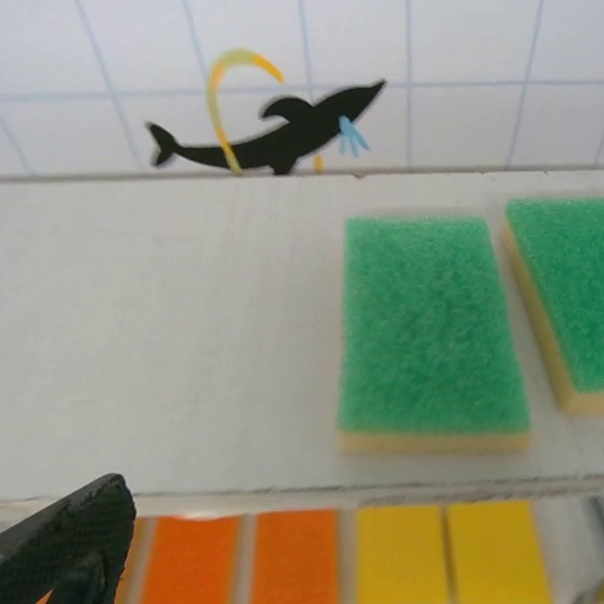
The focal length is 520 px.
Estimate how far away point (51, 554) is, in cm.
7.2
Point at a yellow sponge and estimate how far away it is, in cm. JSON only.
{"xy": [497, 558], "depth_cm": 40.5}
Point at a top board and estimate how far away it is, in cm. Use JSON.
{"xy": [144, 328], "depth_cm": 22.7}
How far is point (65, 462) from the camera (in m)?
0.18
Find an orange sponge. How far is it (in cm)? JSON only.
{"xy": [294, 588], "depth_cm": 39.7}
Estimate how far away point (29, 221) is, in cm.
28.0
